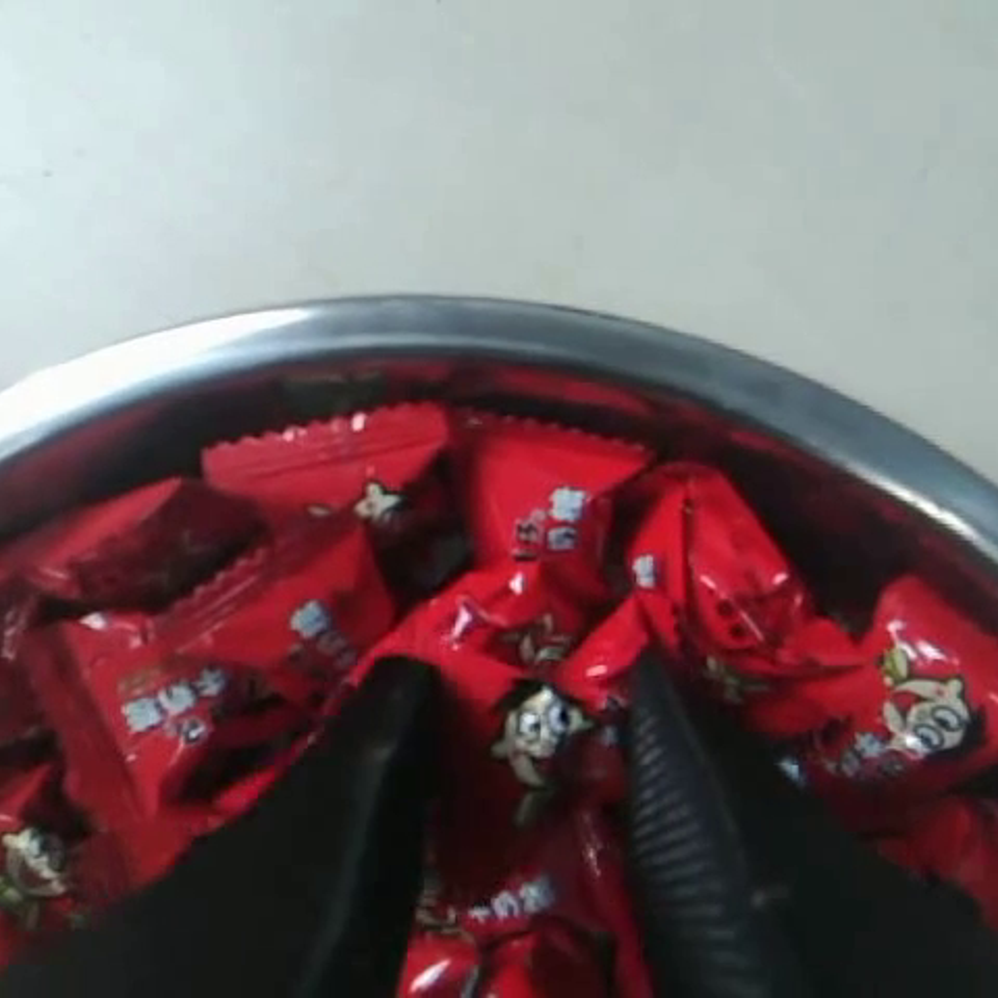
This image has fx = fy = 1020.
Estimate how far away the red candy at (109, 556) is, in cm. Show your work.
Physical span ≈ 1.5 cm
Endpoints: (91, 505), (128, 607)
Apparent span = √((128 - 91)² + (607 - 505)²) = 109 px
Distance from the camera = focal length · physical span / apparent span = 1020 · 1.5 / 109 = 14.0 cm
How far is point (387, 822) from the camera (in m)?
0.09
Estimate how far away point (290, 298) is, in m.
0.17
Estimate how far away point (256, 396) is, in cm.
13.4
